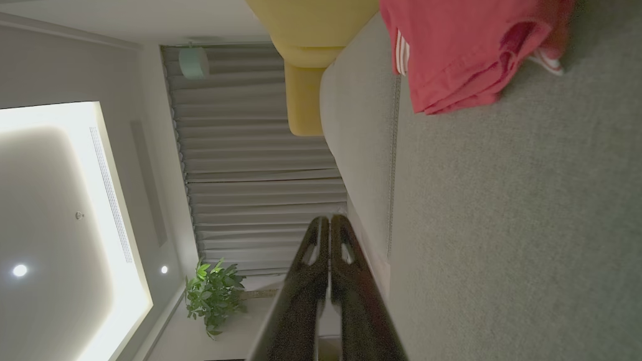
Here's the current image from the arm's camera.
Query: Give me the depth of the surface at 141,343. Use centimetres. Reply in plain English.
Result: The distance from the camera to the surface at 141,343 is 306.7 cm.
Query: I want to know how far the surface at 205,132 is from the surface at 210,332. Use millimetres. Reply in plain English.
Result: A straight line from the surface at 205,132 to the surface at 210,332 would be 2265 mm long.
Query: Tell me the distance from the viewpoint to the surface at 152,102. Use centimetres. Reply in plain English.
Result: Along the camera's viewing axis, the surface at 152,102 is 351.8 cm out.
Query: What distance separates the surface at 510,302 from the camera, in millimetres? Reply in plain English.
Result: The distance between the lens and the surface at 510,302 is 163 mm.
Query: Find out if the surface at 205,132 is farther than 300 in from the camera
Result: No
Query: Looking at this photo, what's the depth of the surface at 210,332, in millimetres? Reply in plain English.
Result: In this image, the depth of the surface at 210,332 is roughly 3215 mm.
